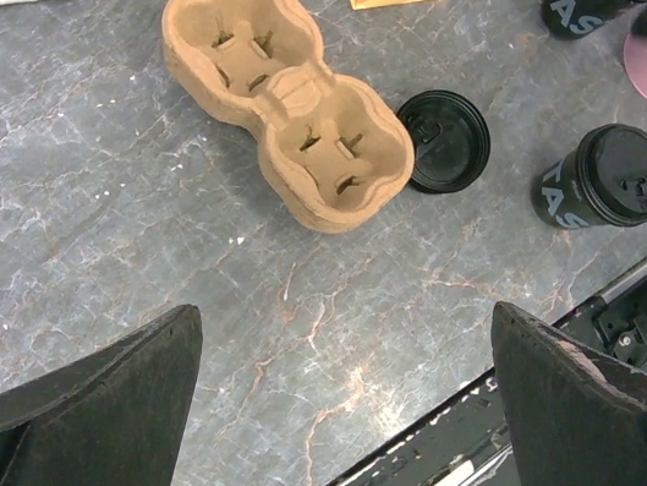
distance from the spot at (x=642, y=344) to the spot at (x=437, y=407) (cm): 22.9
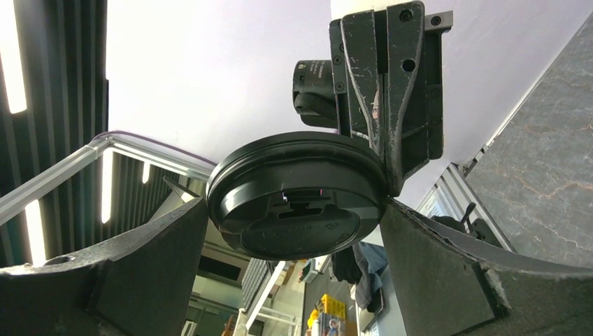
distance from the spot at (x=159, y=154) to the spot at (x=126, y=91) (cm): 18.6
